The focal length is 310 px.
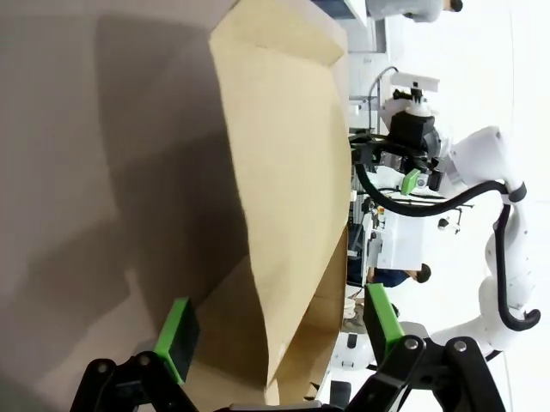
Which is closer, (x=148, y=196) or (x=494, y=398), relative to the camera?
(x=494, y=398)

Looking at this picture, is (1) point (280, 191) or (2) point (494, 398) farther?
(1) point (280, 191)

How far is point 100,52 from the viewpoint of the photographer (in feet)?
0.429

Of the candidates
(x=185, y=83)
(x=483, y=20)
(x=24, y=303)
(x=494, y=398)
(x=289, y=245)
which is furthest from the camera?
(x=483, y=20)

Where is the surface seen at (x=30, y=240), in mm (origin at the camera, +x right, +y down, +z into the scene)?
(-110, 14, 109)

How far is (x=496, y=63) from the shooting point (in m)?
2.583

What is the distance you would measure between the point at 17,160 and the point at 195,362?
161mm

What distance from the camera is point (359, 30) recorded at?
2.920 meters

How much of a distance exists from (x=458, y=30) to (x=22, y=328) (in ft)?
12.814

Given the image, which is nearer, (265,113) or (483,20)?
(265,113)

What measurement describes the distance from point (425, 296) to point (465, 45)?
308.9 cm

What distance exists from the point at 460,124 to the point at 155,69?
12.465 feet

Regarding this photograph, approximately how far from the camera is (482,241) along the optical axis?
3.521 metres

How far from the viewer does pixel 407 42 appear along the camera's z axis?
2.951 metres

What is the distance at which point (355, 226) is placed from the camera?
2451 millimetres

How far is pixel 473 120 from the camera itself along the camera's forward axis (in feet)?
9.884

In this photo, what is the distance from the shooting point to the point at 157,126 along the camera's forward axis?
18.2 centimetres

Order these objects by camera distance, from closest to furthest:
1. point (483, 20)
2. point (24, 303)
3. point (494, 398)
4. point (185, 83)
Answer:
point (494, 398), point (24, 303), point (185, 83), point (483, 20)

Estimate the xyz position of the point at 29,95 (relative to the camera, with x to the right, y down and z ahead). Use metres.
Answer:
(-0.108, -0.050, 0.099)

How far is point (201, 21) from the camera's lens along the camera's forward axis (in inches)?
7.97

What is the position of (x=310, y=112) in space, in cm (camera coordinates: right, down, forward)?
(2.5, -6.9, 21.3)

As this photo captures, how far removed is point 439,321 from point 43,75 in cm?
393.1

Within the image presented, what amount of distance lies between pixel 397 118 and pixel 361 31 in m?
3.169
